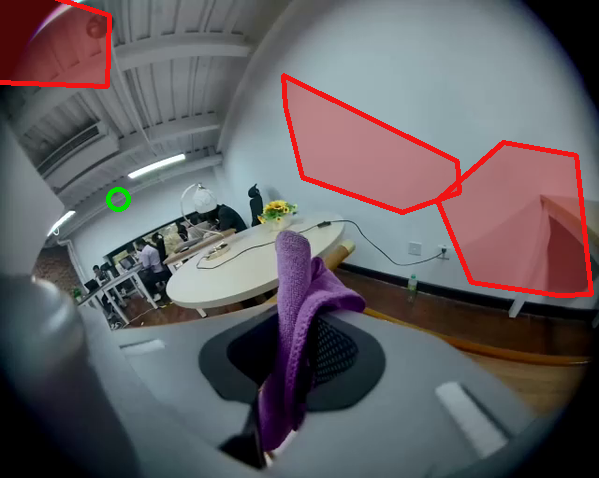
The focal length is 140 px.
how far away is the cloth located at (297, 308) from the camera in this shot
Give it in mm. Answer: Around 86 mm.
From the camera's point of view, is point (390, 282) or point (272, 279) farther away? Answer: I think point (390, 282).
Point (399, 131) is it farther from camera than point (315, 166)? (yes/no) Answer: no
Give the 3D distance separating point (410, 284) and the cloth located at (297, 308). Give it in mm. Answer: It's about 994 mm.
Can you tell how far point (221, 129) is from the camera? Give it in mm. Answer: It's 2085 mm away.
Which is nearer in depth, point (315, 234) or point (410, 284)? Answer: It looks like point (315, 234) is nearer.
